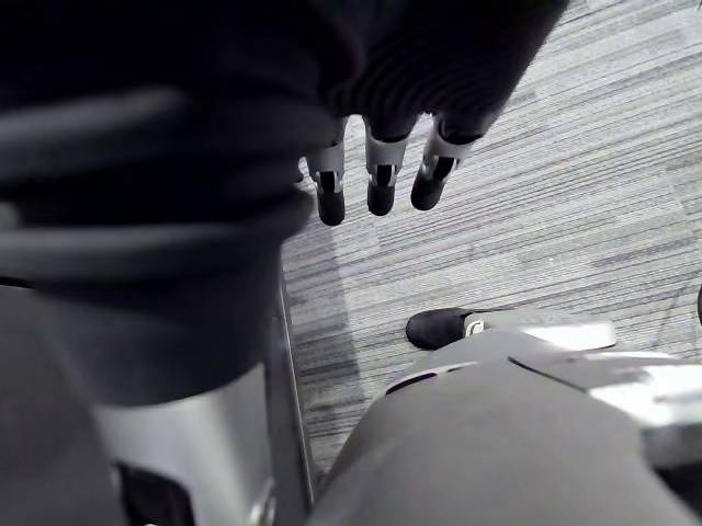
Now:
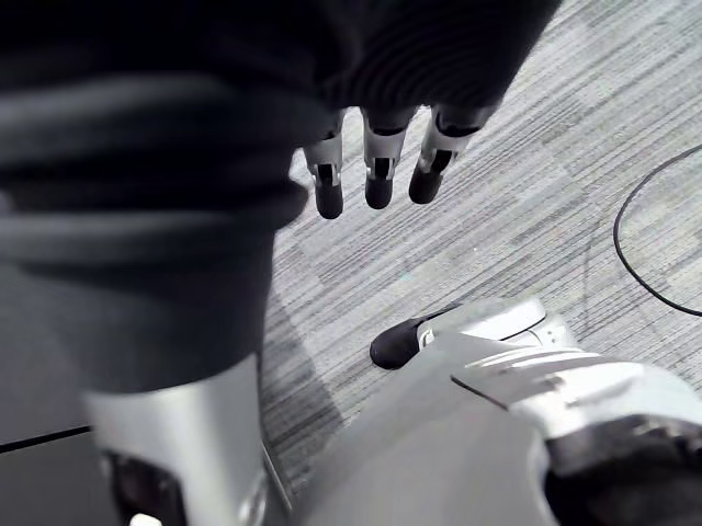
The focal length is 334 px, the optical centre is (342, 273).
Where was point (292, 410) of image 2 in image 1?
[315, 354]
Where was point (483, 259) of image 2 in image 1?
[555, 271]
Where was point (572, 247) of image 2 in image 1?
[658, 288]
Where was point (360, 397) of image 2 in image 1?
[382, 364]
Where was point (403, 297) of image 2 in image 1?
[456, 284]
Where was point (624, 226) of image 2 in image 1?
out of view
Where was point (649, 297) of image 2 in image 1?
out of view
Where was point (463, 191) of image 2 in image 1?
[559, 194]
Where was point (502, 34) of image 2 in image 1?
on the gripper
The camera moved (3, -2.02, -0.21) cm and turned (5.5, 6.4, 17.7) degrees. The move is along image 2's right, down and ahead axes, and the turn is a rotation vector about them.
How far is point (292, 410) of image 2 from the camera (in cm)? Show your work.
Same point in image 1: (315, 354)
Lens distortion: small
Without the rotation = (315, 354) rotated by (-5.5, -6.4, -17.7) degrees = (308, 400)
Parallax in x = 308 - 292 = 16 px
Pixels from centre = 308 - 342 = -34 px
Depth = (focal length · move right - pixels from centre · move ahead) / parallax = (334 · 3 - (-34) · (-0.21)) / 16 = (1002 - 7.14) / 16 = 994.86 / 16 = 62.2 cm
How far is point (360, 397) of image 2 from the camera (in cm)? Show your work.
Same point in image 1: (382, 364)
Lens distortion: small
Without the rotation = (382, 364) rotated by (-5.5, -6.4, -17.7) degrees = (377, 386)
Parallax in x = 377 - 360 = 17 px
Pixels from centre = 377 - 342 = 35 px
Depth = (focal length · move right - pixels from centre · move ahead) / parallax = (334 · 3 - 35 · (-0.21)) / 17 = (1002 - (-7.35)) / 17 = 1009.35 / 17 = 59.4 cm
